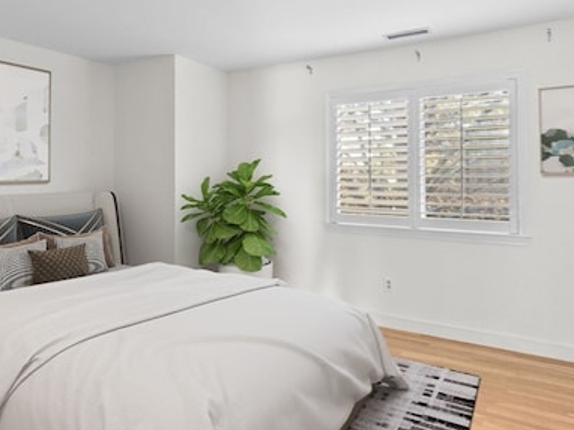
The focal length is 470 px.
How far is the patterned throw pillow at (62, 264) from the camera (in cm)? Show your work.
Edge pixels: (31, 268), (88, 260)
Actual size ≈ 37.2 cm
Size in the image = sqrt((88 - 31)^2 + (268 - 260)^2) = 58 px
Depth = focal length * actual size / size in the image = 470 * 37.2 / 58 = 301.4 cm
